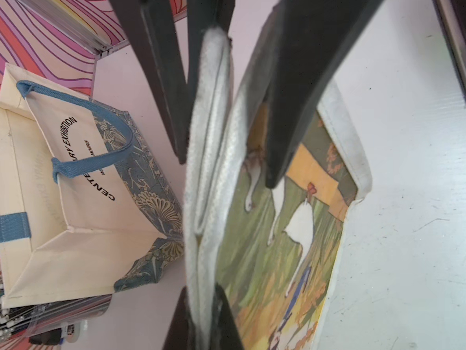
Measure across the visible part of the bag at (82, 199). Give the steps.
Real size ≈ 29.5 cm
Edge pixels: (69, 90), (94, 296)
Size in the image = sqrt((94 - 69)^2 + (296 - 90)^2) = 208 px
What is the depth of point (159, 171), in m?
0.52
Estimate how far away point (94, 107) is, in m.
0.44
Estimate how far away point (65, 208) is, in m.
0.27
